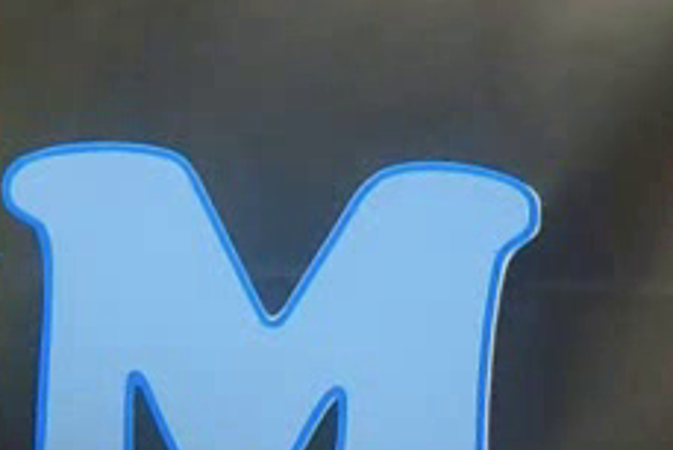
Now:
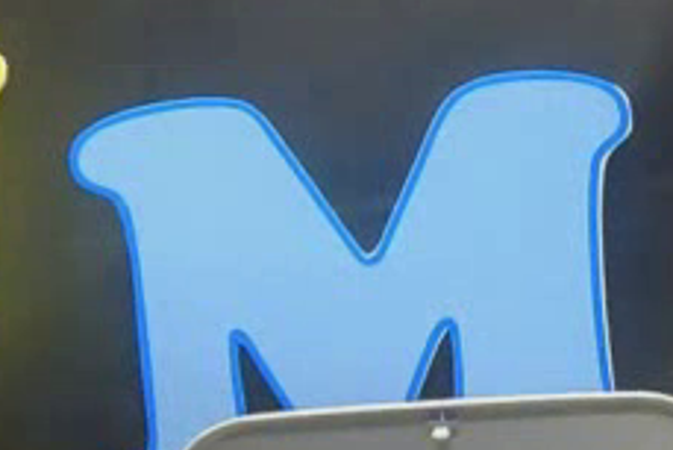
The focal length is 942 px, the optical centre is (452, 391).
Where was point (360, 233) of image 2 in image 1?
[266, 296]
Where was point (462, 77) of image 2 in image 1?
[387, 160]
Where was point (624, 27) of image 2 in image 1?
[548, 131]
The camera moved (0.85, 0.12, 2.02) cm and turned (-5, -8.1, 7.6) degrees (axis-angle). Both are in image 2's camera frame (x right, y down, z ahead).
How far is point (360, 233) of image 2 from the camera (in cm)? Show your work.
Match in image 1: (266, 296)
Lens distortion: too large to triangulate
Depth ≈ 57.6 cm
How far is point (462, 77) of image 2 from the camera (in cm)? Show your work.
Match in image 1: (387, 160)
Lens distortion: too large to triangulate
Depth ≈ 56.9 cm
